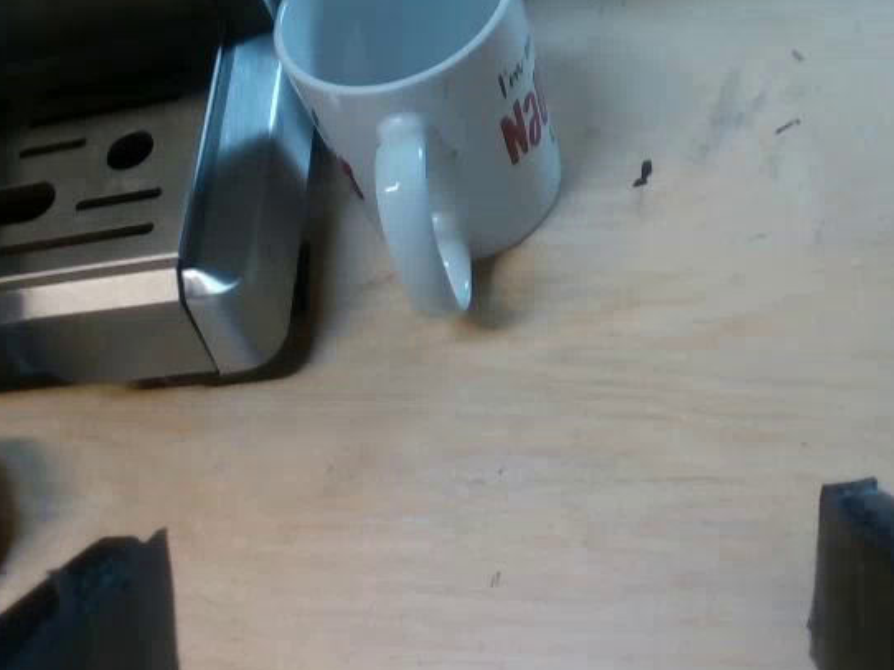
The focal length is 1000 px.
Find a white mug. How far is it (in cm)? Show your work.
Position in the image: (421, 89)
Endpoints: (338, 161), (533, 51)
Apparent size = sqrt((533 - 338)**2 + (161 - 51)**2) = 224 px
Real size ~ 7.4 cm
Distance = focal length * real size / apparent size = 1000 * 7.4 / 224 = 33.0 cm
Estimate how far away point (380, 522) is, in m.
0.339
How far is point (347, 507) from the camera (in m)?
0.345
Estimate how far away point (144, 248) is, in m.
0.348
